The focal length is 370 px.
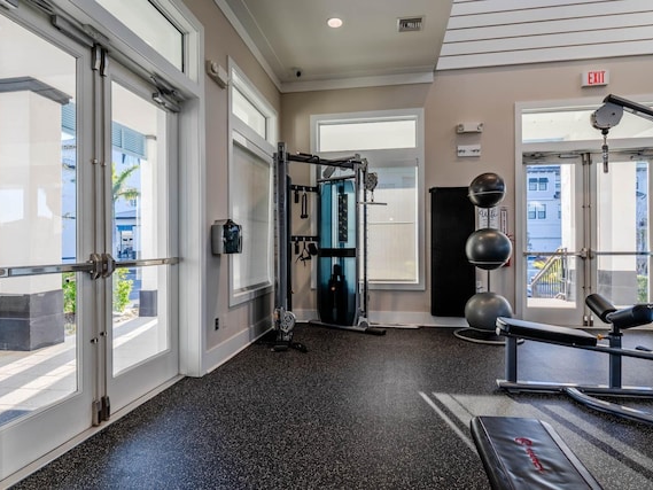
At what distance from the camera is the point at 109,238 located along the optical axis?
238 centimetres

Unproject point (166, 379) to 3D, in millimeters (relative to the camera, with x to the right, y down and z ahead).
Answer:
(-1292, 1089, 3033)

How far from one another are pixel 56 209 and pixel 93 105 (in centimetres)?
69

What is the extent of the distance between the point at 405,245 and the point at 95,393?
4.13 meters

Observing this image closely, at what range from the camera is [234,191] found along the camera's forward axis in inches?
162

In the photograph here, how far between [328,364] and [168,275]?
5.39 feet

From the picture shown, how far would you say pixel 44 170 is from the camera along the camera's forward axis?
2.01 metres

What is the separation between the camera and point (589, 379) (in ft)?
10.3

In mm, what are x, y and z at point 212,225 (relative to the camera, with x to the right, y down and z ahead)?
(-1035, -179, 3409)

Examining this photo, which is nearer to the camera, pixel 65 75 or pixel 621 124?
pixel 65 75

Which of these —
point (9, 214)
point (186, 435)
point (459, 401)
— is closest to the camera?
point (9, 214)

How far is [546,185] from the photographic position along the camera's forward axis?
5.16 meters

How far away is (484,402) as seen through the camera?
103 inches

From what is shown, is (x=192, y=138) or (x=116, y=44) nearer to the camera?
(x=116, y=44)

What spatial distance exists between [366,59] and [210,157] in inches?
108

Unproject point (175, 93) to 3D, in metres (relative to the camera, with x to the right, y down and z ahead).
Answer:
(-1.23, -1.24, 3.05)

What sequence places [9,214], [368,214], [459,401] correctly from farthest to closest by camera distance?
1. [368,214]
2. [459,401]
3. [9,214]

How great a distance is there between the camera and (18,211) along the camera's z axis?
1.88 meters

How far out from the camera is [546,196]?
16.9 feet

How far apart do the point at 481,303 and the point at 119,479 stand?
12.2ft

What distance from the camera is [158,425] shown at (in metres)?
2.29

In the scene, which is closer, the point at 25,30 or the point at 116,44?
the point at 25,30

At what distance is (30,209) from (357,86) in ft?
14.9
